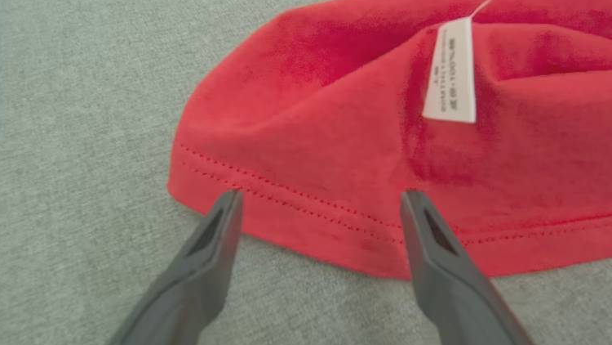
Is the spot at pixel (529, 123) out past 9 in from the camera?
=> no
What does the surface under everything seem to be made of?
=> It seems to be covered in a woven fabric.
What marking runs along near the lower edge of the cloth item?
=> A line of stitching
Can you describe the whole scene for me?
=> A piece of red fabric, possibly a garment, lies loosely folded on a grey-green textured surface. A white tag with dark printing is on top of it. Two dark gripper fingers reach in from the bottom of the view.
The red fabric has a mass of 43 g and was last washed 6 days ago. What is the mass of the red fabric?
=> The red fabric has a mass of 43 g.
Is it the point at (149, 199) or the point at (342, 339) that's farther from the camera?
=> My answer is the point at (149, 199).
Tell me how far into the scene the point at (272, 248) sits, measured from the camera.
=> Somewhere near 5.1 in.
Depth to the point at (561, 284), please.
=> 5.0 in, roughly.
